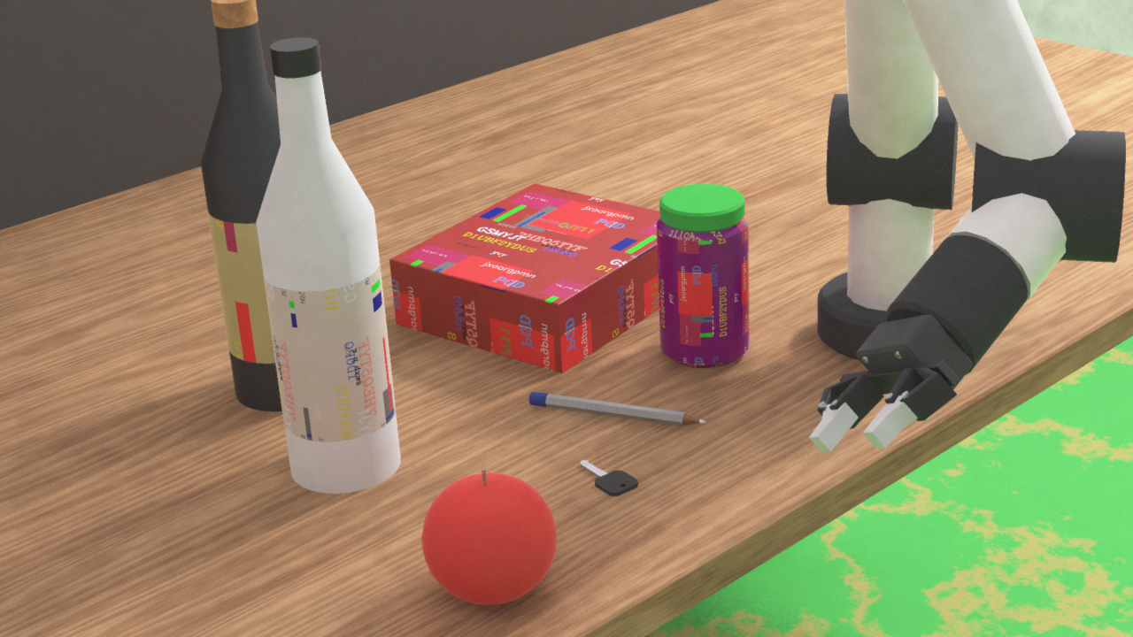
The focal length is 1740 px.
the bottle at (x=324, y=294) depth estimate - 3.6 feet
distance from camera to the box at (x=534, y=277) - 4.4 feet
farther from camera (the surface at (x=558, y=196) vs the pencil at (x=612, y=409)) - the surface at (x=558, y=196)
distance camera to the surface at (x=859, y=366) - 4.3 feet
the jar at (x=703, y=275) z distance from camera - 4.2 feet
